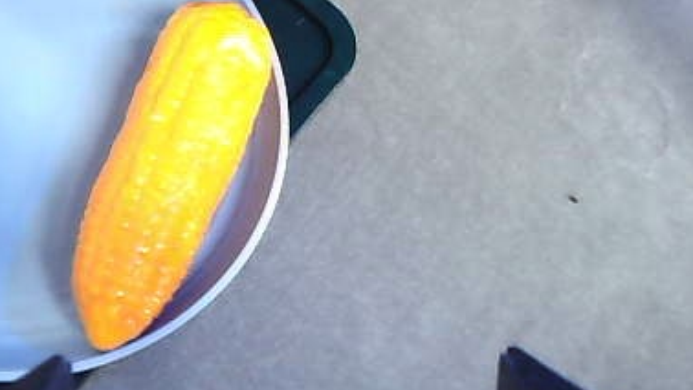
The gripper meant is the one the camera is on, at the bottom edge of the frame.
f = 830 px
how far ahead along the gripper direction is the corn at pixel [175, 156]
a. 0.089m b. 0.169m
b.
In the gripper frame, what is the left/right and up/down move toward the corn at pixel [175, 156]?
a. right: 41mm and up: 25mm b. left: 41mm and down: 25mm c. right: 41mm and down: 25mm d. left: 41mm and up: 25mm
b.
